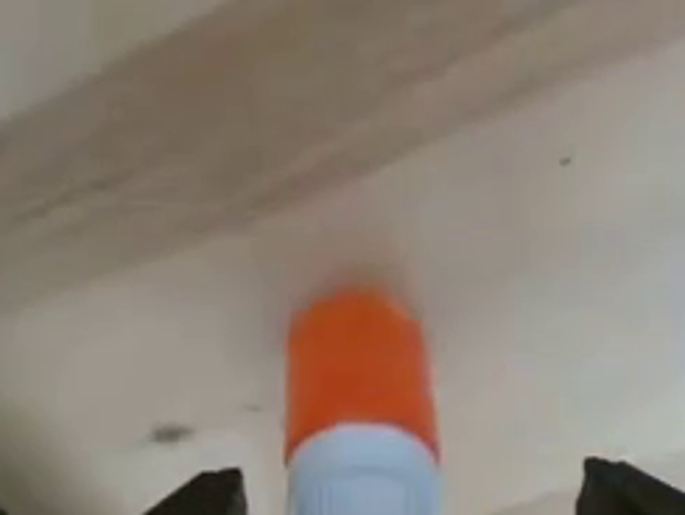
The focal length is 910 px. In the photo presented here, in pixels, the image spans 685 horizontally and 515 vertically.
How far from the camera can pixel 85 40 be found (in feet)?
0.317

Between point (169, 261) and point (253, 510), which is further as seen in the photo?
point (253, 510)

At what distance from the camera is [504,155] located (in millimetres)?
108

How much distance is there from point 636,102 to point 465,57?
0.021 m

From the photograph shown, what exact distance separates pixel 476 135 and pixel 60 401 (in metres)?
0.069

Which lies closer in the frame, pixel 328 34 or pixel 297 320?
pixel 328 34

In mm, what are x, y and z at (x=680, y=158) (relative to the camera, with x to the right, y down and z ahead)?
(40, -12, 110)

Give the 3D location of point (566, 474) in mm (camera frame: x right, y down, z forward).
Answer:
(36, 35, 145)

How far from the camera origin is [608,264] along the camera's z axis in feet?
0.391

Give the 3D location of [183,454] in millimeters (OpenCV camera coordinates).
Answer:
(-24, 30, 136)

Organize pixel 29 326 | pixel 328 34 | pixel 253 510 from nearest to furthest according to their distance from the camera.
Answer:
pixel 328 34 → pixel 29 326 → pixel 253 510

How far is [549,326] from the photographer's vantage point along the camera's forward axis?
0.125m

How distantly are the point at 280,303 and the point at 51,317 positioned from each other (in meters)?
0.030

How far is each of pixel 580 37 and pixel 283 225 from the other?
0.132 feet

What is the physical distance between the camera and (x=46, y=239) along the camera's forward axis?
0.111 meters

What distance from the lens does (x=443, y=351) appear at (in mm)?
127

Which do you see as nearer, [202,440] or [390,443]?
[390,443]

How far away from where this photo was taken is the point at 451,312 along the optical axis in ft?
0.402

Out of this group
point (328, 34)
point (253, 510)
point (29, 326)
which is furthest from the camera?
point (253, 510)

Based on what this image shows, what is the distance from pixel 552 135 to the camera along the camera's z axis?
0.107 m

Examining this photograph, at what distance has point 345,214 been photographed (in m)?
0.112

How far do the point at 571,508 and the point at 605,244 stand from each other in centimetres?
5.5
